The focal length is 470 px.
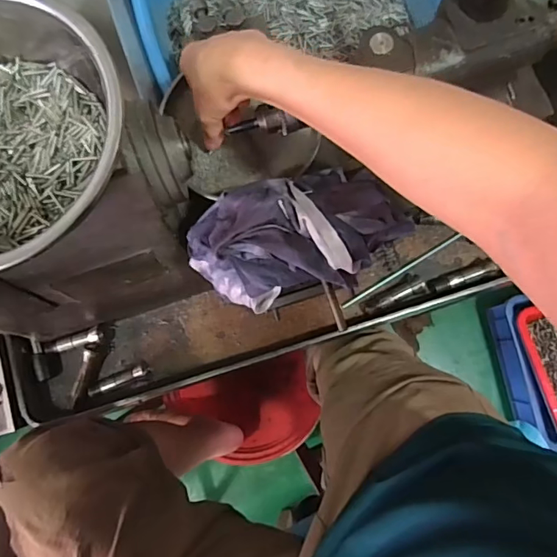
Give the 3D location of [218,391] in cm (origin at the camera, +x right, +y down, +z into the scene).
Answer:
(-11.5, 21.6, 90.5)

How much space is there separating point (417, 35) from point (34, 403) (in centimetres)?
56.9

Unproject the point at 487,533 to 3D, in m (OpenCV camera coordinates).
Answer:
(0.113, 0.138, 0.256)

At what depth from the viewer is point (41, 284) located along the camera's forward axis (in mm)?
432

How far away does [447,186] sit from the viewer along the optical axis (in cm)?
25.0

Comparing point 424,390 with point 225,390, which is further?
point 225,390

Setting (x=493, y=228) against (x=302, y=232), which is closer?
(x=493, y=228)

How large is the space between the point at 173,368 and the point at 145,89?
1.081 feet

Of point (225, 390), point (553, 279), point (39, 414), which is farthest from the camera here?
point (225, 390)

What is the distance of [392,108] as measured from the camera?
0.25m

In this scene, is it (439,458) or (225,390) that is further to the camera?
(225,390)

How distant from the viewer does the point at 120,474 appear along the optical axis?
0.48 metres

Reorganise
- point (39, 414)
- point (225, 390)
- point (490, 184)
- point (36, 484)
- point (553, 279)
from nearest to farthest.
point (553, 279) → point (490, 184) → point (36, 484) → point (39, 414) → point (225, 390)

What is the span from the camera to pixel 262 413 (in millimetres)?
897

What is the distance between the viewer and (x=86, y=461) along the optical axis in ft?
1.56

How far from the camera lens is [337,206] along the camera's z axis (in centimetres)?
38.0

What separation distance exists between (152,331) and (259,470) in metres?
0.73

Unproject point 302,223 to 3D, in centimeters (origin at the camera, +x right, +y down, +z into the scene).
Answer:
(1.8, -4.1, 35.6)

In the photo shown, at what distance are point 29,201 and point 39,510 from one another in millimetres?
299

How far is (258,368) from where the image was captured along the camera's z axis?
3.012 feet

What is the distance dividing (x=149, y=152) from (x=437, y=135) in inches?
8.23

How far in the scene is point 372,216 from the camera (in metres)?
0.38

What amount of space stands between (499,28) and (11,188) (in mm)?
379
